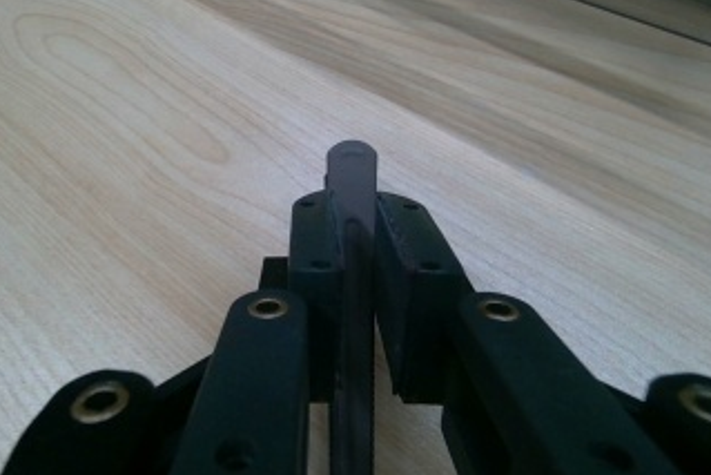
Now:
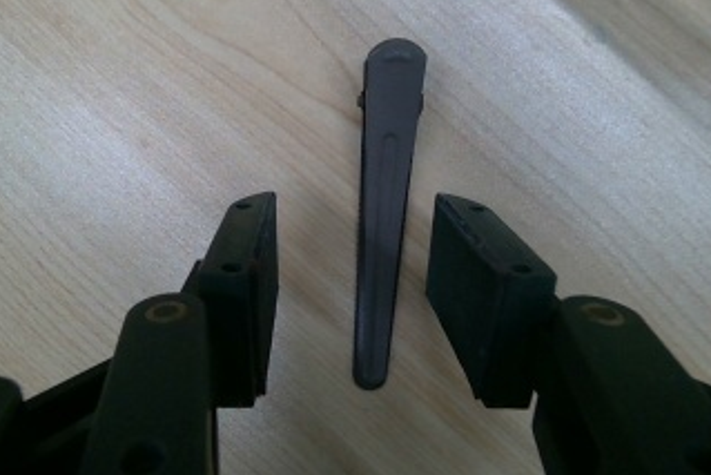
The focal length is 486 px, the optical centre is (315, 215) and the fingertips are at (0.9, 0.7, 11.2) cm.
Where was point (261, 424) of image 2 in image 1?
out of view
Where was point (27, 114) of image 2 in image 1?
[44, 255]
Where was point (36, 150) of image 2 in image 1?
[44, 283]
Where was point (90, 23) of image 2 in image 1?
[116, 186]
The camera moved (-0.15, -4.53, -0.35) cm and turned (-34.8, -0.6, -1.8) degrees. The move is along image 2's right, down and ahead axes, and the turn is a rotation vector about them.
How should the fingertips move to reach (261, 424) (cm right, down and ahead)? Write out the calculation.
Same point in image 1: out of view, so can't triangulate
Estimated depth ≈ 11.9 cm
Right of the camera = (x − centre x) × depth ÷ focal length = (261 − 315) × 11.9 ÷ 486 = -1.3 cm
Down from the camera = (y − centre y) × depth ÷ focal length = (424 − 215) × 11.9 ÷ 486 = 5.1 cm
Offset = (right, down, depth) − fingertips = (-1.3, 5.1, 11.9) − (0.9, 0.7, 11.2) = (-2.2, 4.4, 0.7) cm
Would the fingertips close on that exact spot? no
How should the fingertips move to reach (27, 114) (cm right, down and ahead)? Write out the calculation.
Same point in image 1: (44, 255)
Lens distortion: small
Without the rotation = (44, 255) rotated by (34.8, 0.6, 1.8) degrees = (13, -77)
Disparity in y = -77 − 114 = -191 px
Pixels from centre = -77 − 215 = -292 px
Depth = (focal length × move down − pixels from centre × move ahead) ÷ disparity = (486 × (-4.53) − (-292) × (-0.35)) ÷ (-191) = (-2201.58 − 102.2) ÷ (-191) = -2303.78 ÷ (-191) = 12.1 cm
Right of the camera = (x − centre x) × depth ÷ focal length = (27 − 315) × 12.1 ÷ 486 = -7.2 cm
Down from the camera = (y − centre y) × depth ÷ focal length = (114 − 215) × 12.1 ÷ 486 = -2.5 cm
Offset = (right, down, depth) − fingertips = (-7.2, -2.5, 12.1) − (0.9, 0.7, 11.2) = (-8.1, -3.2, 0.9) cm
Would the fingertips close on that exact spot? no
